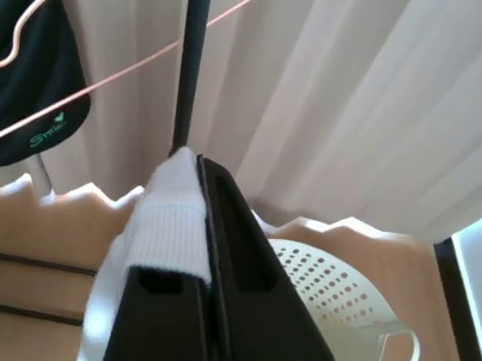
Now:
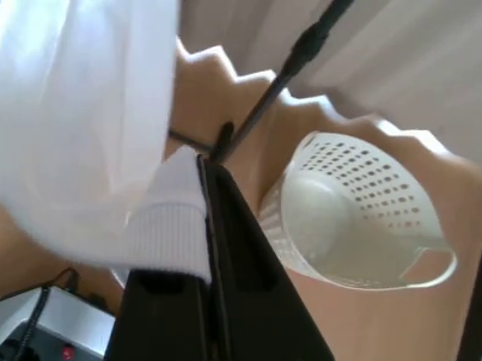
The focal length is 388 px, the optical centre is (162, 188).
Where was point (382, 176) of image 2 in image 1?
[321, 270]
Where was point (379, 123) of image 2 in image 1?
[307, 223]
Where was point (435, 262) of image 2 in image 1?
[401, 347]
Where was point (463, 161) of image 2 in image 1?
[396, 237]
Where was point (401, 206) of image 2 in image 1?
[350, 296]
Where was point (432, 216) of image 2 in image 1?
[380, 299]
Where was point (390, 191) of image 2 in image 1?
[335, 283]
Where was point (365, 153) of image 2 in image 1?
[296, 252]
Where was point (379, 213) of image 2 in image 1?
[334, 308]
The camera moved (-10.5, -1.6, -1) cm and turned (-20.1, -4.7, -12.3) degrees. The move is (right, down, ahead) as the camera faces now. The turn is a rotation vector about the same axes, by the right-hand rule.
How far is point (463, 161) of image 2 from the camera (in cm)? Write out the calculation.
In image 1: (396, 237)
Lens distortion: too large to triangulate
Depth by eye ~ 132.8 cm
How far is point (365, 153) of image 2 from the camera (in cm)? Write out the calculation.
In image 1: (296, 252)
Lens distortion: small
Corrected for the turn = (296, 252) rotated by (20.1, 4.7, 12.3) degrees = (329, 147)
Shift in x = 329 - 365 = -36 px
Pixels from centre = 329 - 162 = 167 px
Depth = (focal length * move right - pixels from centre * move ahead) / shift = (388 * (-10.5) - 167 * (-1)) / (-36) = (-4074 - (-167)) / (-36) = -3907 / (-36) = 108.5 cm
